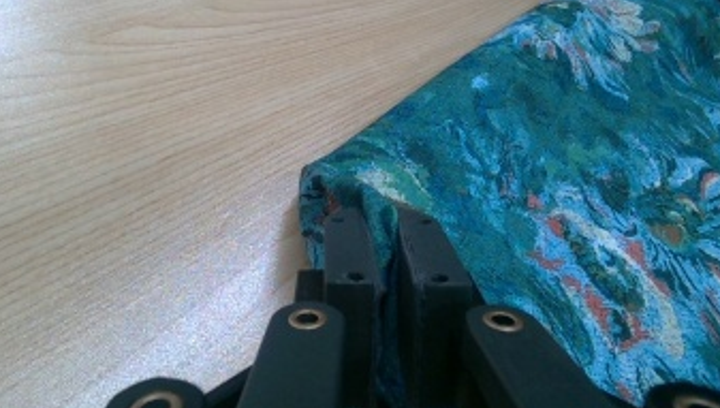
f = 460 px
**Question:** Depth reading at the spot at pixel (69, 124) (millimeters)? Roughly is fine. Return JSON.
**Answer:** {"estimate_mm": 136}

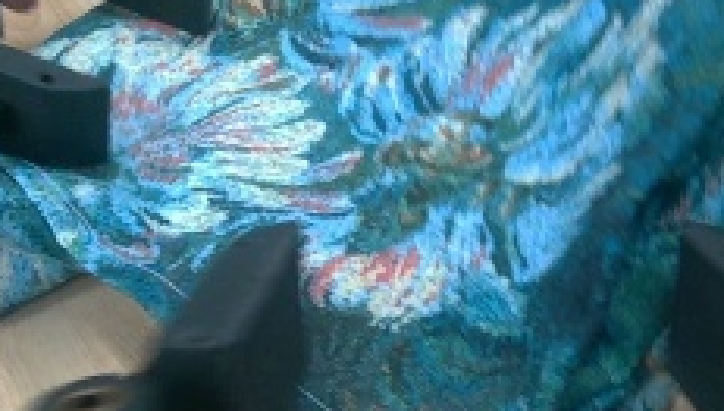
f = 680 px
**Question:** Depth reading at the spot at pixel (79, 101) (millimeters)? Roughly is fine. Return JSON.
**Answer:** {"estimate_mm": 149}

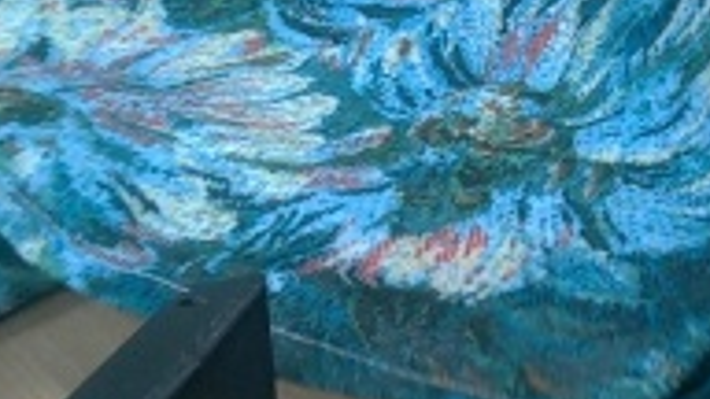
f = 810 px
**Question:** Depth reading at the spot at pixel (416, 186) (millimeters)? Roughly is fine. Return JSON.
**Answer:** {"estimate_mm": 140}

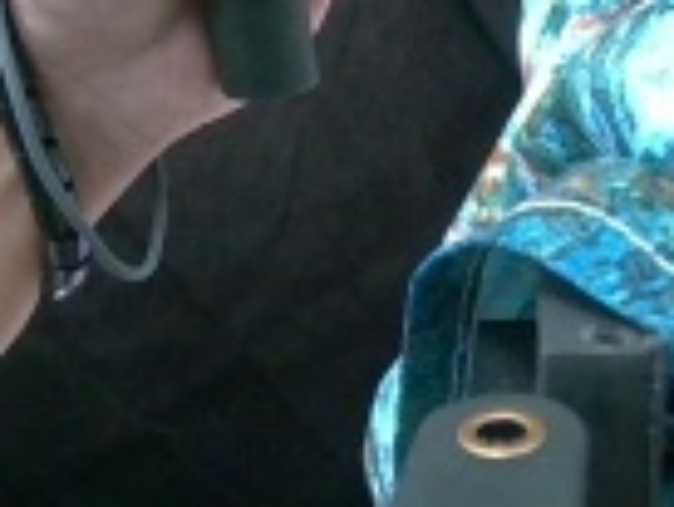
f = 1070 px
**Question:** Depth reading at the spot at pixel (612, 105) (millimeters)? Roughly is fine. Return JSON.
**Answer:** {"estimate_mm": 99}

